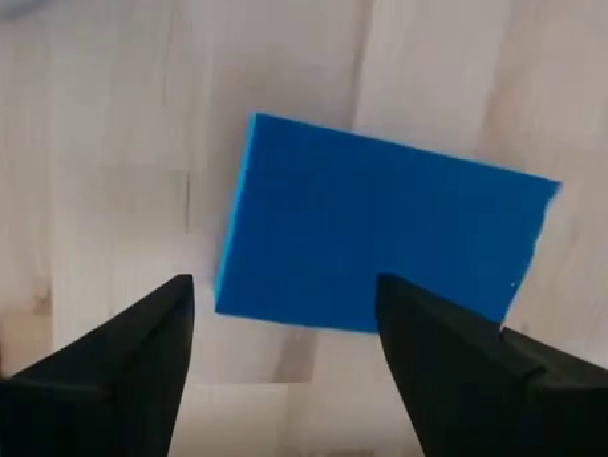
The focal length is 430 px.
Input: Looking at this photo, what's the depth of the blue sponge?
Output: Approximately 0.135 metres
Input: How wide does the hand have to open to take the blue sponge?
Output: Approximately 0.064 metres
